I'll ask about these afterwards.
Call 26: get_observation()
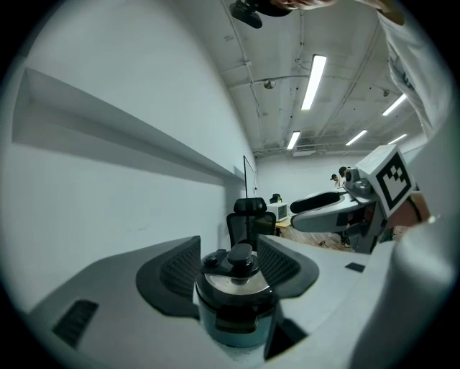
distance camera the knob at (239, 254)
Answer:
0.25 meters.
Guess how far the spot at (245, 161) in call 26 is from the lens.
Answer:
1.44 meters.
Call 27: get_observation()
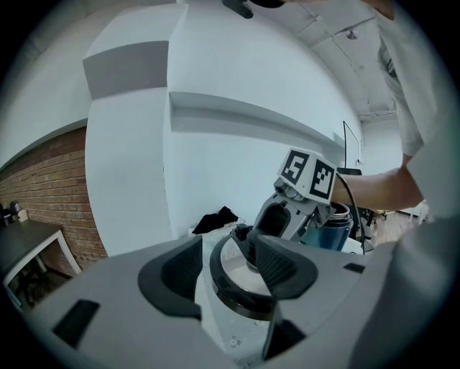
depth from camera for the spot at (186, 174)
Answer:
0.61 meters.
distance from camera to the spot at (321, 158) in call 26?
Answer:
4.19 meters.
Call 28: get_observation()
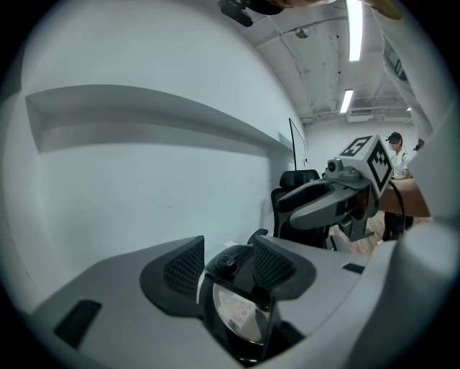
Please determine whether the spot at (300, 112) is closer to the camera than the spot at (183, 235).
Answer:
No.
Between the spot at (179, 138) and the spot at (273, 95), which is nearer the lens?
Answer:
The spot at (179, 138).
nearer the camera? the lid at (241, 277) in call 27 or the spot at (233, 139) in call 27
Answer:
The lid at (241, 277) in call 27.
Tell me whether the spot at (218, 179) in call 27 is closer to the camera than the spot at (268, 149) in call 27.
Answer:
Yes.
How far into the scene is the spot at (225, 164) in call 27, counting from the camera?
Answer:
0.69 meters.
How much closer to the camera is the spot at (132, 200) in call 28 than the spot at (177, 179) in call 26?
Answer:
0.35 meters.
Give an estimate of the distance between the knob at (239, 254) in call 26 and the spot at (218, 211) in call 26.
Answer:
1.00 meters.
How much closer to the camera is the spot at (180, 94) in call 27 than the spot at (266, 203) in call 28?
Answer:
0.77 meters.
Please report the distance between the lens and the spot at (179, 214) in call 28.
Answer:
0.49 meters.
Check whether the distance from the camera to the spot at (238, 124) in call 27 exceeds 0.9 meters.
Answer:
No.
